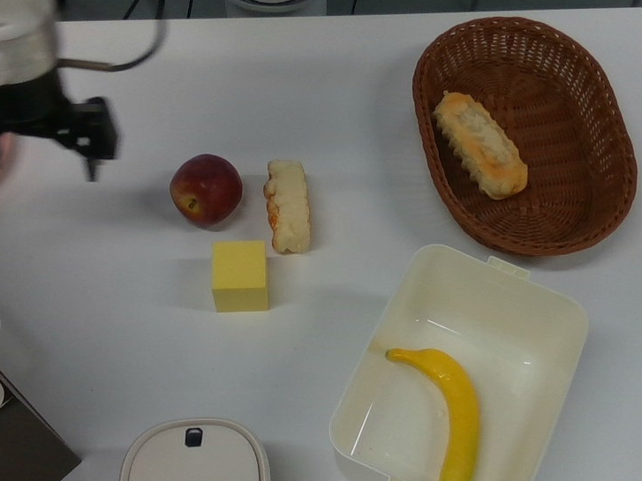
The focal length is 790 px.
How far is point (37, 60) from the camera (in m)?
0.607
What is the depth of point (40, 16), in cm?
58.1
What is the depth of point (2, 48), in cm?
57.8
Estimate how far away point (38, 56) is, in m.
0.603
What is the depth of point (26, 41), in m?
0.584
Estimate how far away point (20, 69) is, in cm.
60.3
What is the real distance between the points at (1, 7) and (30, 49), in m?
0.044
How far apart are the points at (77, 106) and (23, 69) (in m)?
0.094
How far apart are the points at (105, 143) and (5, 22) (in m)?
0.170
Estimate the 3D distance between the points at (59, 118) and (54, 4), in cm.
12.2
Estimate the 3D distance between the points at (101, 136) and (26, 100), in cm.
8.2
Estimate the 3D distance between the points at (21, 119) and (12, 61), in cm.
7.5
